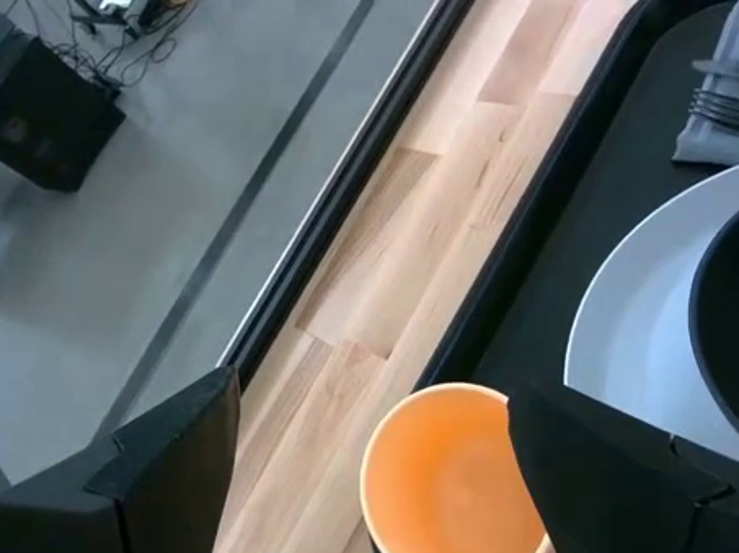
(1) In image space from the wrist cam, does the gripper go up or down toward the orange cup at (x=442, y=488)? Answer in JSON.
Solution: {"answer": "down"}
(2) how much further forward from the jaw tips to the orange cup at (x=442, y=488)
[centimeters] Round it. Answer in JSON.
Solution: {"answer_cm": 14}
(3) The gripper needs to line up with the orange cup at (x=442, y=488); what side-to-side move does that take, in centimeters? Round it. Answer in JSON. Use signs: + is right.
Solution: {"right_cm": 5}
